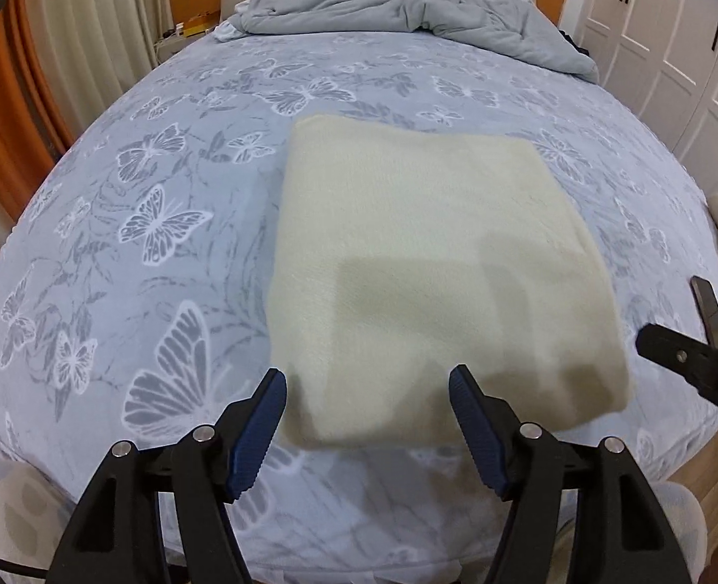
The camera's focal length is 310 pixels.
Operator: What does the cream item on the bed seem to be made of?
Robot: It seems to be made of soft, fleecy fabric.
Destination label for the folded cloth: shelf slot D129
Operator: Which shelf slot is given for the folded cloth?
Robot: Shelf slot D129
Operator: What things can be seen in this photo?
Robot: A bed with a butterfly-print cover, a cream cloth, a bunched grey blanket, curtains, white cabinet doors and black gripper parts.
Operator: what depth is the spot at (104, 295) at
Robot: The estimated depth of the spot at (104, 295) from the camera is 219 millimeters.
Operator: Give me the depth of the spot at (339, 371).
Robot: The distance from the camera to the spot at (339, 371) is 128 millimeters.
Operator: What's the camera depth reading for the point at pixel (431, 264)?
Robot: As far as I can tell, the point at pixel (431, 264) is 153 millimeters from the camera.
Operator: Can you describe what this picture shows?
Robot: Two dark gripper jaws reach over a bed with a patterned cover, where a cream-coloured piece of fabric lies folded or spread flat.
